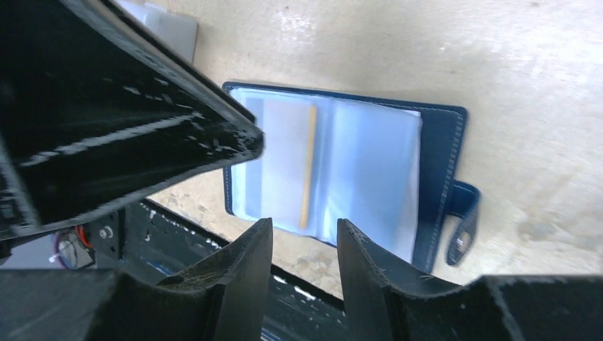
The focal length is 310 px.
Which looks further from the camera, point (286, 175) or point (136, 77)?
point (286, 175)

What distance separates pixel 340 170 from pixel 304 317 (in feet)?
0.433

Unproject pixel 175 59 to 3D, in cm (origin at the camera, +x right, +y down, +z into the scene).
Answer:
(-4.8, -4.2, 11.2)

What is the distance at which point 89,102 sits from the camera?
3.46 inches

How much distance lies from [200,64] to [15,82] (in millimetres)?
161

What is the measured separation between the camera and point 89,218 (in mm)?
94

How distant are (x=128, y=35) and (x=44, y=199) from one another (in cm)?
5.4

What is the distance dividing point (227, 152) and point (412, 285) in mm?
83

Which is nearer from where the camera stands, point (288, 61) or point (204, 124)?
point (204, 124)

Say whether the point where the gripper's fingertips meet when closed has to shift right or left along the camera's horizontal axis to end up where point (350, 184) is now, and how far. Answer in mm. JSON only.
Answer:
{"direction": "right", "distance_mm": 28}

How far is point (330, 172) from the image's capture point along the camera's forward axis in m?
0.192

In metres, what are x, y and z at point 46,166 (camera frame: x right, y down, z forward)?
(-0.075, -0.002, 0.087)

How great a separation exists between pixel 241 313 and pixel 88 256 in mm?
396

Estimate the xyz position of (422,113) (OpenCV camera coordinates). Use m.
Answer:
(0.063, -0.033, 0.167)

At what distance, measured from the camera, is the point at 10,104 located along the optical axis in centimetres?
7.9

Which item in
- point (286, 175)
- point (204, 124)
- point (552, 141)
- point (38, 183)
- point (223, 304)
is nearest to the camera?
point (223, 304)

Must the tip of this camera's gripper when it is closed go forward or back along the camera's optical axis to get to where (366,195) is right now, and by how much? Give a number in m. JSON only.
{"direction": "forward", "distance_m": 0.037}

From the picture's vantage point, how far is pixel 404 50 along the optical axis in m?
0.166

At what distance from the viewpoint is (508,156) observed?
0.158m

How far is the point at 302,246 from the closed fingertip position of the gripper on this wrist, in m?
0.089

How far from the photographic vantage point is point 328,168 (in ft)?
0.630

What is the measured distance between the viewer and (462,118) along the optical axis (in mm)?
160

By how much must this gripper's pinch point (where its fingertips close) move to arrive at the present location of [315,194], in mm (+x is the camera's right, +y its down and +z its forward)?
(7, -14, 53)

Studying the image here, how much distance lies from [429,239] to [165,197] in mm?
231

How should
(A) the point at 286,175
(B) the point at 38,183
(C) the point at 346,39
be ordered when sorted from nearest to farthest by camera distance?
1. (B) the point at 38,183
2. (C) the point at 346,39
3. (A) the point at 286,175

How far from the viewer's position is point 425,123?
0.167 meters

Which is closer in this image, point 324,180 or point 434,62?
point 434,62
